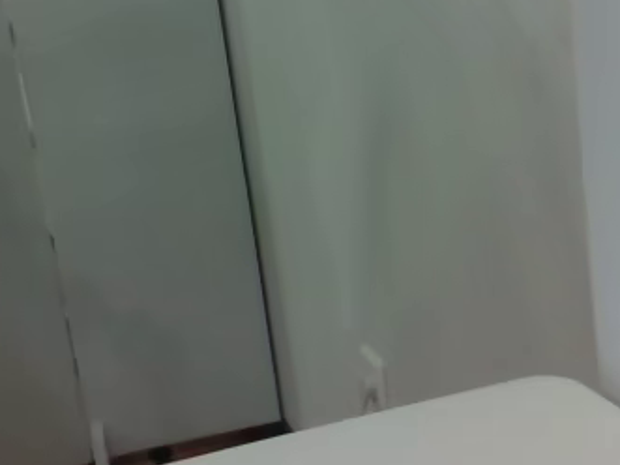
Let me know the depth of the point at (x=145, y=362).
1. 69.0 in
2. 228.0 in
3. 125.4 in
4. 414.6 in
1
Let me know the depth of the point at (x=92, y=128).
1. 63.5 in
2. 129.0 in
1
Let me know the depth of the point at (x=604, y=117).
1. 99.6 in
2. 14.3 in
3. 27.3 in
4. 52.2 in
3
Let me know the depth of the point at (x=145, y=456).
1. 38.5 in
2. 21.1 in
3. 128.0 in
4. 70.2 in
4
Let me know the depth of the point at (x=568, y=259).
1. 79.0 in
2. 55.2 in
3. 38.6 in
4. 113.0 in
3
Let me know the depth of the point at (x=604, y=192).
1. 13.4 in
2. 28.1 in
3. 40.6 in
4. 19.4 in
2
